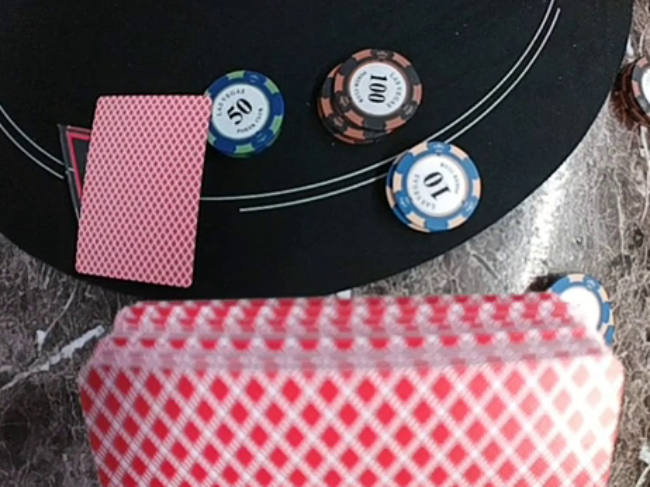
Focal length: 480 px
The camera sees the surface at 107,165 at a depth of 21.5cm.
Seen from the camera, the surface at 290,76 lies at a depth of 22.5cm.
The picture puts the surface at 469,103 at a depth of 22.2cm.
